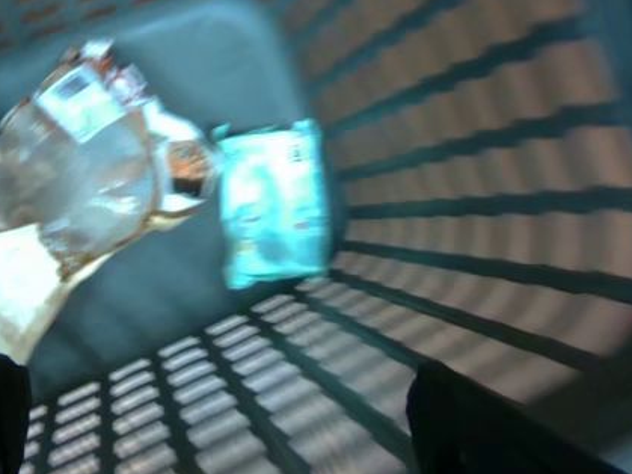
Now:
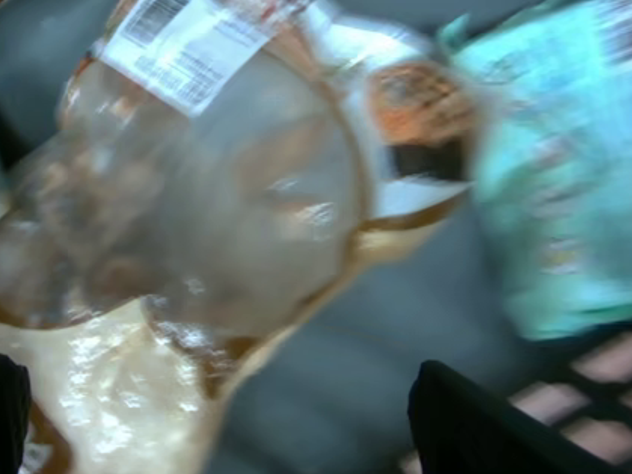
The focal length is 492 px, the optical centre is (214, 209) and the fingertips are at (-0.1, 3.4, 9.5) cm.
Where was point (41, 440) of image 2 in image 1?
out of view
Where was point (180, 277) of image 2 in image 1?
[58, 218]
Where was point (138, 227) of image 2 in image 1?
[39, 192]
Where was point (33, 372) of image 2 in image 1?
out of view
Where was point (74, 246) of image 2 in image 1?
[1, 196]
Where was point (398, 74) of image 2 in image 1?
[185, 145]
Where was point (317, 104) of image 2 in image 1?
[142, 150]
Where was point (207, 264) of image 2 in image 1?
[73, 215]
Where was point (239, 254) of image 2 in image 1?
[90, 214]
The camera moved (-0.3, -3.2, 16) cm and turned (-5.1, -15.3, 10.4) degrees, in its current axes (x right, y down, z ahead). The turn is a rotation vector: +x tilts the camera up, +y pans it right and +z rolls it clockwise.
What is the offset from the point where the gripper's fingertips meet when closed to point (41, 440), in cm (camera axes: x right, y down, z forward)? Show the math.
In image 1: out of view, so can't triangulate
Depth ~ 15.2 cm
Right of the camera = (x - centre x) * depth / focal length = (41 - 214) * 15.2 / 492 = -5.3 cm
Down from the camera = (y - centre y) * depth / focal length = (440 - 209) * 15.2 / 492 = 7.1 cm
From the fingertips = (right, down, depth) - fingertips = (-5.3, 7.1, 15.2) - (-0.1, 3.4, 9.5) = (-5.2, 3.7, 5.7) cm
Between the fingers? no
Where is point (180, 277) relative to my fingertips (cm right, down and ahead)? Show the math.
In image 1: (58, 218)
Lens distortion: small
Corrected for the turn = (58, 218) rotated by (5.1, 15.3, -10.4) degrees = (194, 190)
Parallax in y = 190 - 277 = -87 px
Pixels from centre = 190 - 209 = -19 px
Depth = (focal length * move down - pixels from centre * move ahead) / parallax = (492 * (-3.2) - (-19) * 16) / (-87) = (-1574.4 - (-304)) / (-87) = -1270.4 / (-87) = 14.6 cm
Right of the camera = (x - centre x) * depth / focal length = (180 - 214) * 14.6 / 492 = -1.0 cm
Down from the camera = (y - centre y) * depth / focal length = (277 - 209) * 14.6 / 492 = 2.0 cm
From the fingertips = (right, down, depth) - fingertips = (-1.0, 2.0, 14.6) - (-0.1, 3.4, 9.5) = (-0.9, -1.4, 5.1) cm
Between the fingers? no
